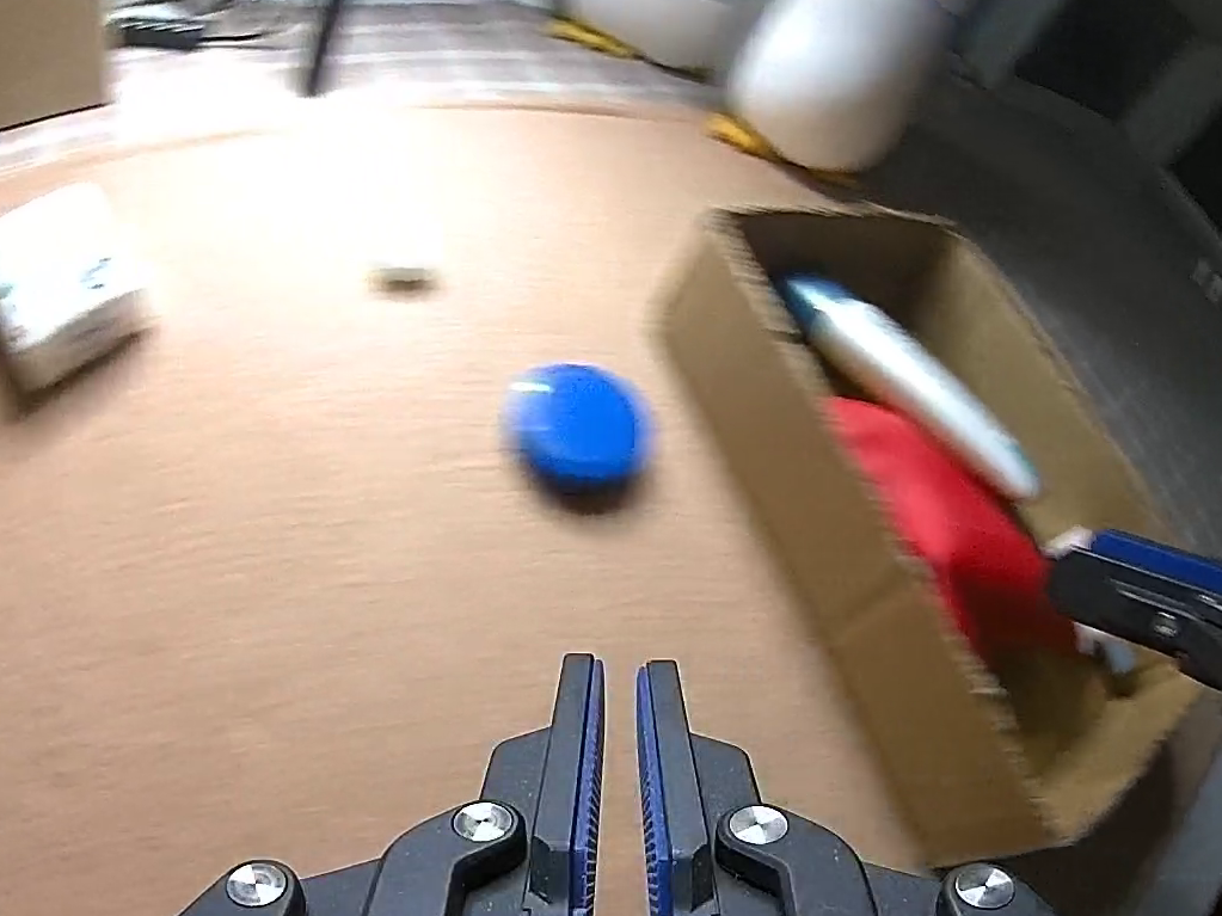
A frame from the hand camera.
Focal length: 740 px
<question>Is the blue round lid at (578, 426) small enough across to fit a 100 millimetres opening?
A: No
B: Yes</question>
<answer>B</answer>
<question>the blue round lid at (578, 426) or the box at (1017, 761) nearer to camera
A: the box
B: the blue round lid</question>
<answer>A</answer>
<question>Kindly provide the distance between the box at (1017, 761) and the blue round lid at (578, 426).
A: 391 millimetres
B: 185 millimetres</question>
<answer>B</answer>
